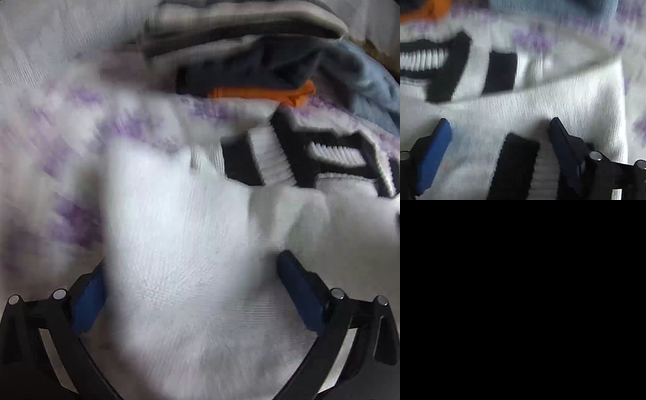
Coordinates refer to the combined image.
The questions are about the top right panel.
### Could you tell me how far apart the collar at x=414, y=59 and the point at x=613, y=62 really are, in inches? Round it.
8 in.

### Depth reading at the collar at x=414, y=59, in inches? Round it.
6 in.

### distance camera the black-and-white ribbed cuff at x=516, y=181
[inches] Round it.
4 in.

### Work out how far the point at x=465, y=101 is from the point at x=533, y=119. [inches] Round it.
2 in.

### how far is the point at x=597, y=68 from the black-and-white ribbed cuff at x=516, y=181 in real life
[inches] Round it.
4 in.

### 11 in: is the point at x=533, y=119 farther than that from the camera? Write 1 for yes and 0 for no.
0

### Tell me the distance between the camera and the point at x=470, y=44. [inches] Round it.
7 in.

### What distance is the point at x=613, y=62 from the camera at, in inches? Round it.
6 in.

